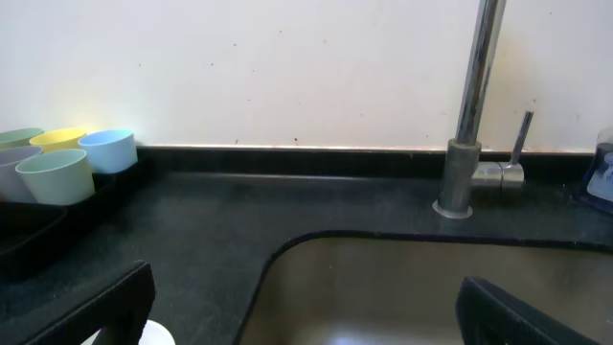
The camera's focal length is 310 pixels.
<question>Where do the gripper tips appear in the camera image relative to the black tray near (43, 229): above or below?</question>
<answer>Below</answer>
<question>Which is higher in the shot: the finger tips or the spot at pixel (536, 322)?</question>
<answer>The finger tips</answer>
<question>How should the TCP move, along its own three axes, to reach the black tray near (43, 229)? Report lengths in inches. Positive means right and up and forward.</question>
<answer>-11.5, -5.5, 7.9</answer>
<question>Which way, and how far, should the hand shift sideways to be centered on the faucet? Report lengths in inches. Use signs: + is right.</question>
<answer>7.6</answer>
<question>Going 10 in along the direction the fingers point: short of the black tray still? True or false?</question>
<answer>False</answer>
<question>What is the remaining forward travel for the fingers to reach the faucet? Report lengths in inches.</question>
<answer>10.6</answer>
